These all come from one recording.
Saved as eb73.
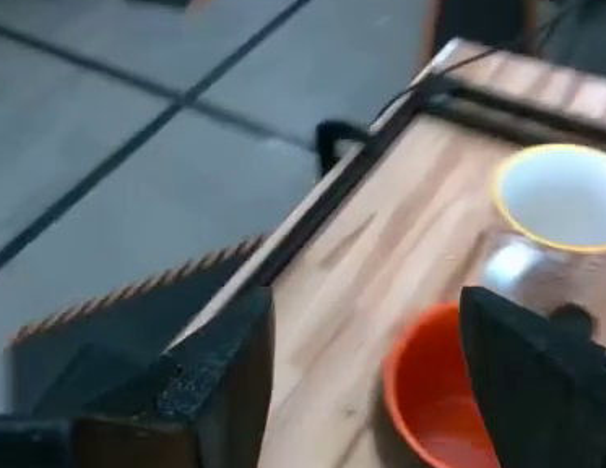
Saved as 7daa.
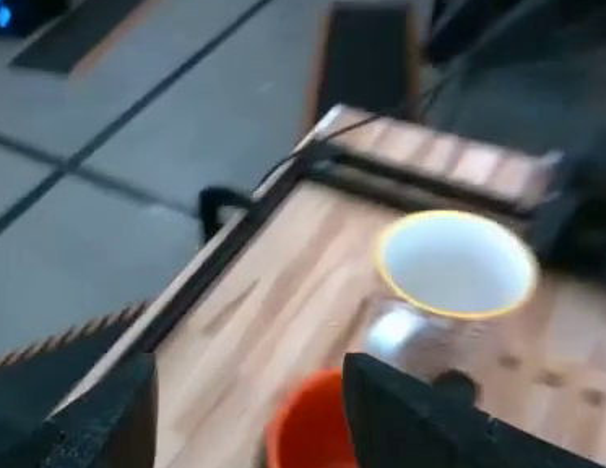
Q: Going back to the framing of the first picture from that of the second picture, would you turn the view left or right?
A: Left
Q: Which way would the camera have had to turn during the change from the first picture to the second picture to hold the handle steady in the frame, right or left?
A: Left
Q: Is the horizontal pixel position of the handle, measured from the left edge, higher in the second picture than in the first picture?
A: No
